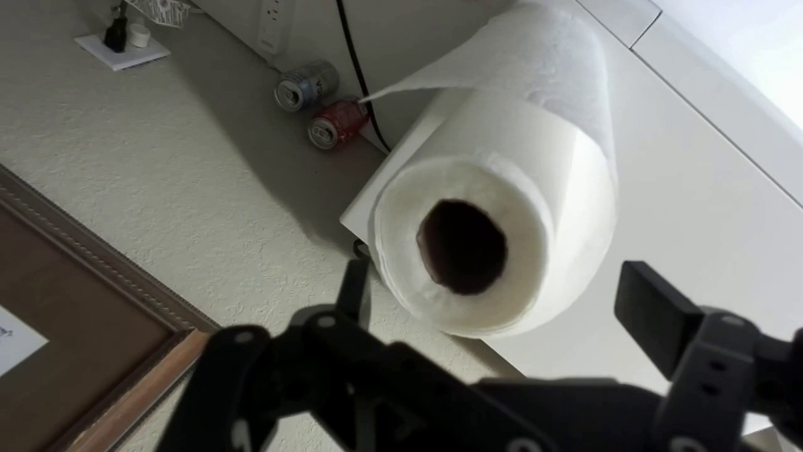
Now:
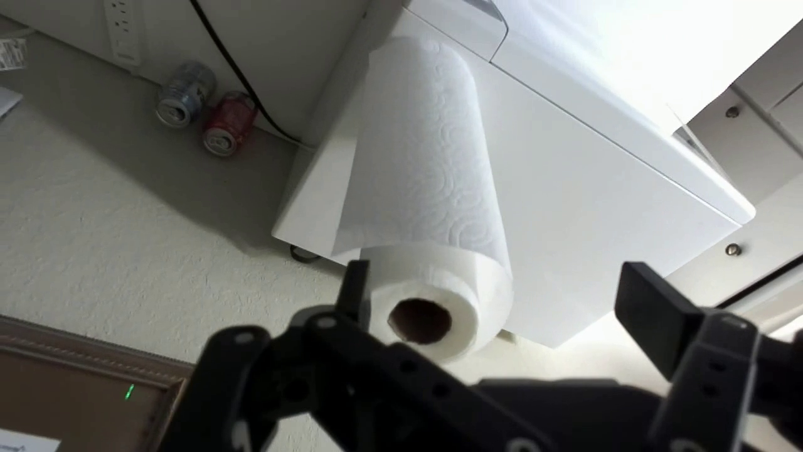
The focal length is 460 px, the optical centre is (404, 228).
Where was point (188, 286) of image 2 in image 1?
[241, 248]
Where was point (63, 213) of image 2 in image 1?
[157, 148]
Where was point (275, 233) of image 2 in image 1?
[342, 219]
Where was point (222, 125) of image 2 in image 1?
[329, 117]
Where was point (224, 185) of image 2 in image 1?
[313, 174]
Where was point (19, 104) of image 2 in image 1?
[164, 57]
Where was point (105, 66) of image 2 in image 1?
[248, 51]
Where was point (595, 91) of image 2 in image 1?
[763, 110]
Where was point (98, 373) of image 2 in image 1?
[117, 292]
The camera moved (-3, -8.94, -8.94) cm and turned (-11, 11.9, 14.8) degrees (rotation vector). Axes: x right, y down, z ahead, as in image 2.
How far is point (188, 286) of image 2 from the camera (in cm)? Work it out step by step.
In image 1: (241, 248)
Lens distortion: small
With the camera's turn undone = (241, 248) rotated by (11, -11.9, -14.8) degrees = (124, 216)
Disparity in y = 216 - 286 = -70 px
Pixels from centre = 216 - 228 = -12 px
Depth = (focal length * move down - pixels from centre * move ahead) / disparity = (460 * (-8.94) - (-12) * (-8.94)) / (-70) = (-4112.4 - 107.28) / (-70) = -4219.68 / (-70) = 60.3 cm
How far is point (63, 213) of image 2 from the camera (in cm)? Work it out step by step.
In image 1: (157, 148)
Lens distortion: small
With the camera's turn undone = (157, 148) rotated by (11, -11.9, -14.8) degrees = (-27, 128)
Disparity in x = -27 - 63 = -90 px
Pixels from centre = -27 - 404 = -431 px
Depth = (focal length * move right - pixels from centre * move ahead) / disparity = (460 * (-3) - (-431) * (-8.94)) / (-90) = (-1380 - 3853.14) / (-90) = -5233.14 / (-90) = 58.1 cm
